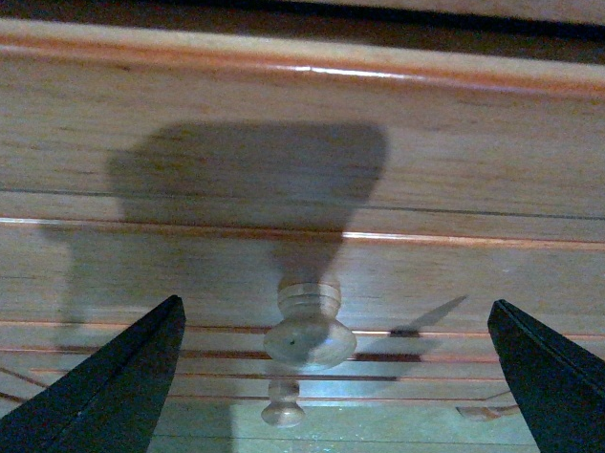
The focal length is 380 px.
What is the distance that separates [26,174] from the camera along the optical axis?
66 millimetres

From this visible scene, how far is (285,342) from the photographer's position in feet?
0.312

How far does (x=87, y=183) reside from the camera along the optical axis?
2.70 inches

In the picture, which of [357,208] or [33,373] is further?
[33,373]

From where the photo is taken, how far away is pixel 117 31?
0.157 feet

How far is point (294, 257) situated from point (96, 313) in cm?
7.4

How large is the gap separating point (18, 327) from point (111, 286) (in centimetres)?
6.0

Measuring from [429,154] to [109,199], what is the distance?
59mm

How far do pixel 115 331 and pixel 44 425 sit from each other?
0.275ft

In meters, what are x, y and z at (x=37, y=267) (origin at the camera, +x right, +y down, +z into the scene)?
(-0.067, 0.010, 0.095)

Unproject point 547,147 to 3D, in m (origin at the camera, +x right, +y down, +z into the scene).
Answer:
(0.039, -0.013, 0.061)

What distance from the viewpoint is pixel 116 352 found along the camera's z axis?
75mm

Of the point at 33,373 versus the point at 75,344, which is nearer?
the point at 75,344

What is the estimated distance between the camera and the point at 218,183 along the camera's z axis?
68 mm

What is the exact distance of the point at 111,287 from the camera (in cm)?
10.4

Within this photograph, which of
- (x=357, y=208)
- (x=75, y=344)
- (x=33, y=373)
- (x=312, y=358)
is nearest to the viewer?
(x=357, y=208)

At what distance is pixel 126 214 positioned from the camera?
7.7 cm

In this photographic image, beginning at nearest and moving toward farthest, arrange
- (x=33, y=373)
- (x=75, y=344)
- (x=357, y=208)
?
(x=357, y=208) < (x=75, y=344) < (x=33, y=373)

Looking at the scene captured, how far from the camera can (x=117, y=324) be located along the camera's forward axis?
0.427 ft

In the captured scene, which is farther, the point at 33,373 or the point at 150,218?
the point at 33,373

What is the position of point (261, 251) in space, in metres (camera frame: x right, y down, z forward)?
(-0.010, 0.006, 0.089)

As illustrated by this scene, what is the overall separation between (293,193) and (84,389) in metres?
0.050

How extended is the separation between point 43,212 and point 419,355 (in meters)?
0.150
